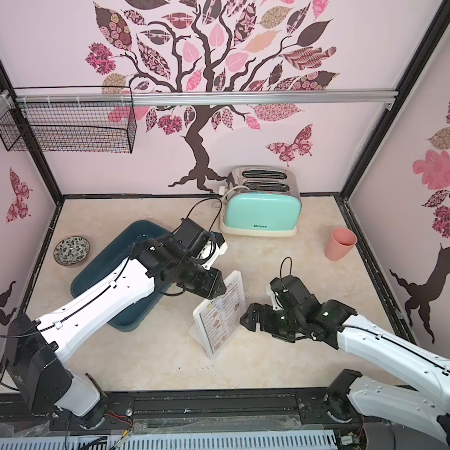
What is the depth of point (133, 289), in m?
0.490
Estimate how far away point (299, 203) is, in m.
0.999
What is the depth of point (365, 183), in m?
1.179
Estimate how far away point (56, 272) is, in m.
0.999
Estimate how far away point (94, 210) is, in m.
1.197
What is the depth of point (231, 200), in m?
1.007
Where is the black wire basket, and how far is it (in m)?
(46, 119), 0.964 m
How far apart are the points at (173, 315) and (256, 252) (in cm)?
36.6
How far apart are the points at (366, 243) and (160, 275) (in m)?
0.952
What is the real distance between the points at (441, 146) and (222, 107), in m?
0.626
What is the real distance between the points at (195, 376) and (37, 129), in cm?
110.2
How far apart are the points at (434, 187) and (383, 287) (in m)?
0.370
